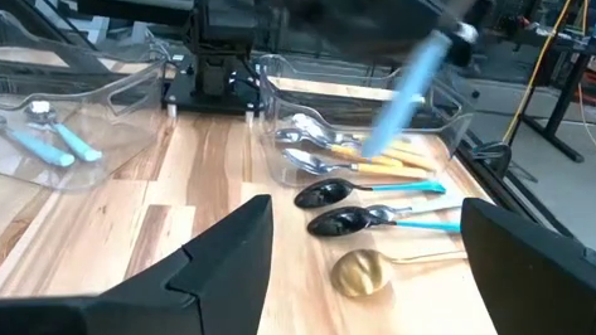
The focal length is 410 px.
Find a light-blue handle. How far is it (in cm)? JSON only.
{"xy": [88, 155], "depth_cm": 41.5}
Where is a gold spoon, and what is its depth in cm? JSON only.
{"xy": [361, 270], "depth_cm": 37.4}
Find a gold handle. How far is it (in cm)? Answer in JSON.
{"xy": [411, 173], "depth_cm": 54.1}
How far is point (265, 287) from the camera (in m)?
0.095
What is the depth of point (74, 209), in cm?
37.6
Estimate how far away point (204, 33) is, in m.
0.547
